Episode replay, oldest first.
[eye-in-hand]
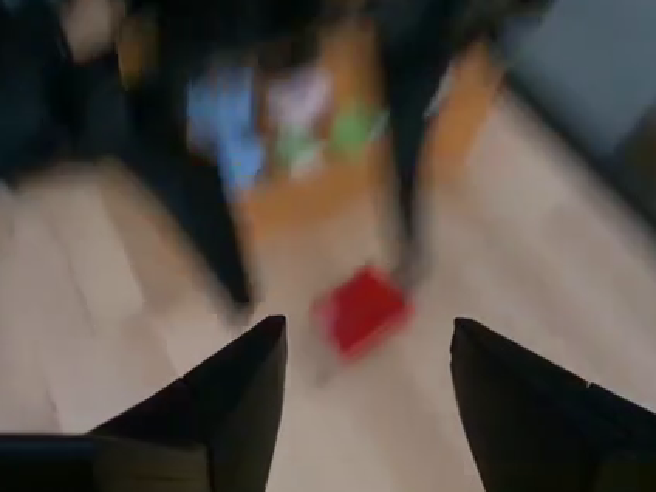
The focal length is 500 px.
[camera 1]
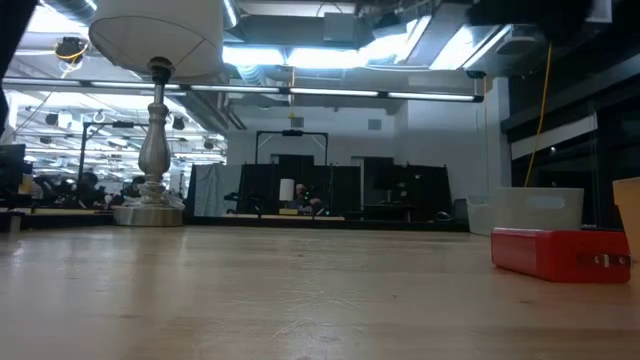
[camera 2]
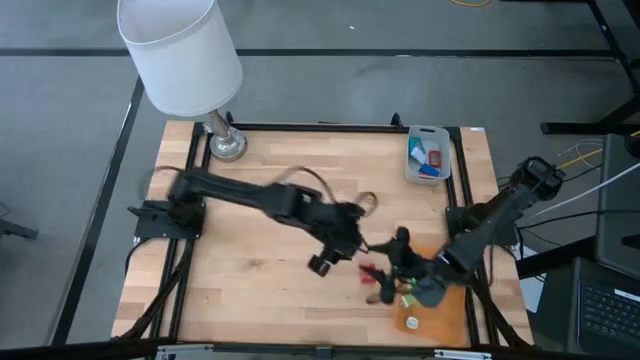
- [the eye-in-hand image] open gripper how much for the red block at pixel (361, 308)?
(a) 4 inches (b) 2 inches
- (b) 2 inches
